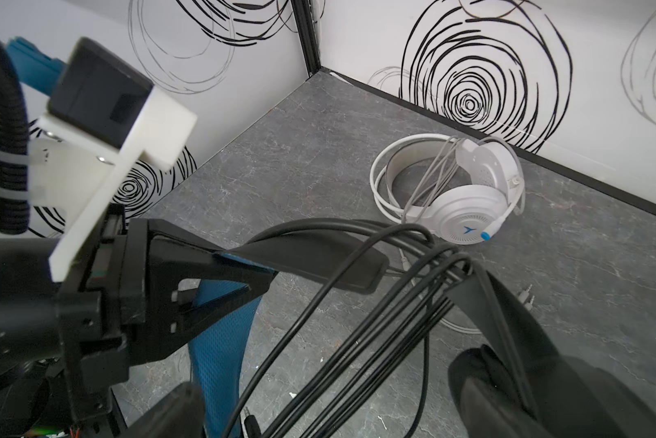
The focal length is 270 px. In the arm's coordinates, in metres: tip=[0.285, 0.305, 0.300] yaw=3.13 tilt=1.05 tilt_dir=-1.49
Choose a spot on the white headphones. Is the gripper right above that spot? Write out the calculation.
White headphones: at (465, 213)
Going straight down, the gripper lands at: (365, 417)
Error right in the picture ≈ 0.146 m
Error up in the picture ≈ 0.205 m
Picture right, in the arm's axes = (cos(yaw), sin(yaw)) = (cos(3.13), sin(3.13)) = (-1.000, 0.012)
Picture up, in the arm's axes = (-sin(yaw), cos(yaw)) = (-0.012, -1.000)
Move = error right × picture right + error up × picture up = 0.146 × (-1.000, 0.012) + 0.205 × (-0.012, -1.000) = (-0.148, -0.203) m
Goal = tip + move = (0.285, 0.305) + (-0.148, -0.203) = (0.137, 0.102) m
Length of the move = √((-0.148)² + (-0.203)²) = 0.251 m
Lined up (within 0.02 m)? 0.251 ≥ 0.02, so no
